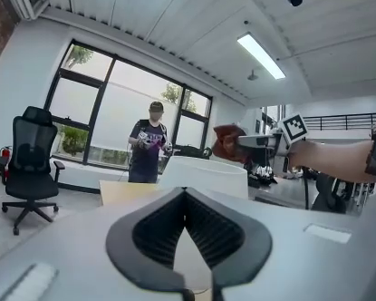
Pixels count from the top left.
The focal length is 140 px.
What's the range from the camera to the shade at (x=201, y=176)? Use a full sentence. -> The distance between the camera and the shade at (x=201, y=176) comes out to 0.20m.
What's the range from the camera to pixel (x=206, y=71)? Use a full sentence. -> The distance between the camera and pixel (x=206, y=71) comes out to 2.86m.
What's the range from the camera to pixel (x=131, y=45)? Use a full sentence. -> The distance between the camera and pixel (x=131, y=45) comes out to 1.87m.
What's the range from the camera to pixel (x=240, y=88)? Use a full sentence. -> The distance between the camera and pixel (x=240, y=88) comes out to 3.35m.
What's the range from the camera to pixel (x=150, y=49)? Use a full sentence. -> The distance between the camera and pixel (x=150, y=49) comes out to 2.07m.
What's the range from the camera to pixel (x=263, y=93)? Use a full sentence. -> The distance between the camera and pixel (x=263, y=93) comes out to 3.30m.
